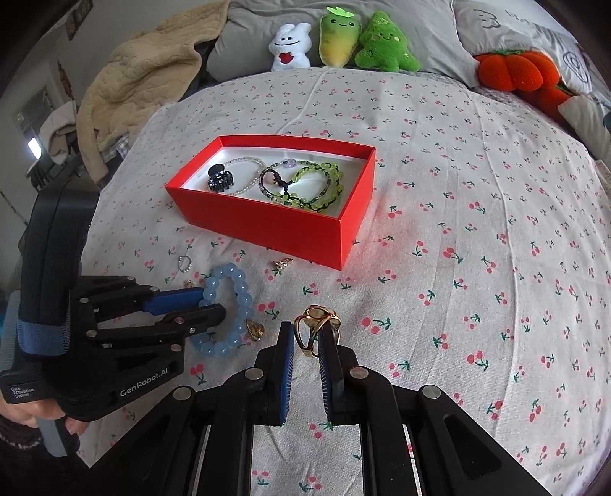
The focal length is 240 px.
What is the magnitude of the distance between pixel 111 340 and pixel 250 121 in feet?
1.28

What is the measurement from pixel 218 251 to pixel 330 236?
0.11 m

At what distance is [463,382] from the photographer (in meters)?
0.12

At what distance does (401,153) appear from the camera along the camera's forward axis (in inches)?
8.96

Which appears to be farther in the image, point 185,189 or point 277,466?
point 185,189

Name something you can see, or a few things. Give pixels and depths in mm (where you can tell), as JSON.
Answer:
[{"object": "gold ring", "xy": [315, 324]}, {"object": "red box", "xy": [267, 225], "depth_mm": 169}, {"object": "beige blanket", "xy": [141, 80]}, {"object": "blue bead bracelet", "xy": [237, 281]}]

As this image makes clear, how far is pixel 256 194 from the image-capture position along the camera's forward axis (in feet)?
0.62

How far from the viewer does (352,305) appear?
16.0cm

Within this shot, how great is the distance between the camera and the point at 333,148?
18.7cm

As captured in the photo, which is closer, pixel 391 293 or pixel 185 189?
pixel 391 293

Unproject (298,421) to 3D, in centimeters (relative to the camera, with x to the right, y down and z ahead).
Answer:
(-0.5, 9.1, 11.8)

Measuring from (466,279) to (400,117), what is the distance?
0.26 meters

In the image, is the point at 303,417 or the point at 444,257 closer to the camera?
the point at 303,417

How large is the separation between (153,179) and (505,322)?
1.577ft

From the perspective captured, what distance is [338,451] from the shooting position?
0.10m

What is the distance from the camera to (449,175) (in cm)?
20.5

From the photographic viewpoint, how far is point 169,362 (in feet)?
0.33

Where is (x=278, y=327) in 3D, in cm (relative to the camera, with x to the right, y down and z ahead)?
(-2.0, 4.1, 16.1)
